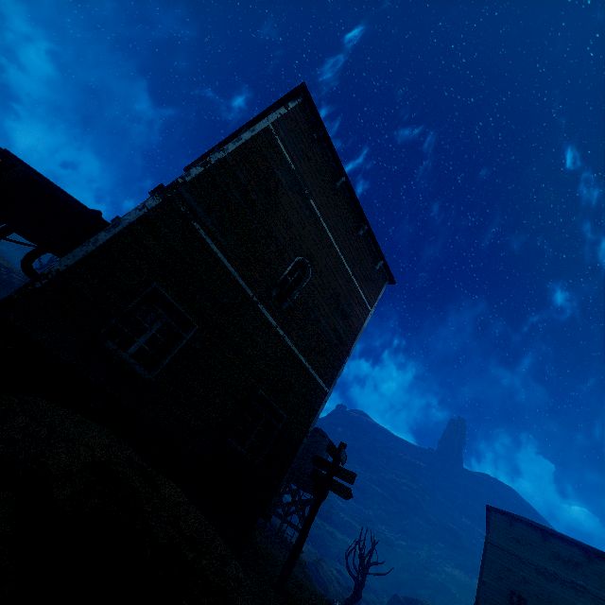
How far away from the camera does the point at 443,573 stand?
75.2m

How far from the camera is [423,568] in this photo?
224 feet

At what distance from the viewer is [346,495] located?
24.4 ft

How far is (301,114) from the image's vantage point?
387 inches

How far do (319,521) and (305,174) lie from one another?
225 ft

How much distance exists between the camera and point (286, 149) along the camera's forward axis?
30.7 feet

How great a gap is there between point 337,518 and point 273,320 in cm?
7171

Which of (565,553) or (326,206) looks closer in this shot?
(326,206)

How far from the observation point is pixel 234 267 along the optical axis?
26.1ft

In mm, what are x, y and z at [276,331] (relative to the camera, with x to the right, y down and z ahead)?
(-767, 851, 8930)

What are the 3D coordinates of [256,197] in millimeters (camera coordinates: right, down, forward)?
(-1287, -2959, 8492)

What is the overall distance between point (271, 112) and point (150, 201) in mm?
6243

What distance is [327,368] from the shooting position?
10.6m

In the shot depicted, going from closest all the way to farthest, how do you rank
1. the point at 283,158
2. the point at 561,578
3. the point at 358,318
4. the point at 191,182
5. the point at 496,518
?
the point at 191,182 → the point at 283,158 → the point at 358,318 → the point at 561,578 → the point at 496,518

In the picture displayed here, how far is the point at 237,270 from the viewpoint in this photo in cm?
801

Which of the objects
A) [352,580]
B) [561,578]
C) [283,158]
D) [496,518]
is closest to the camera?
[283,158]

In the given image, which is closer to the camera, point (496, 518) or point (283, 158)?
point (283, 158)

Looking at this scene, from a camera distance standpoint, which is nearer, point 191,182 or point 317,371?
point 191,182

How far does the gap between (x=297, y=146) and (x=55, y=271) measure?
7503mm

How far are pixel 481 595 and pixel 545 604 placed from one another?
3.28 meters

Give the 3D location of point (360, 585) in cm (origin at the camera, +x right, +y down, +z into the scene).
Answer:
(450, 2191, 2341)

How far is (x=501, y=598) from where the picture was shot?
1816 centimetres

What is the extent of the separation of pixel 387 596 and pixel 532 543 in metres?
58.1
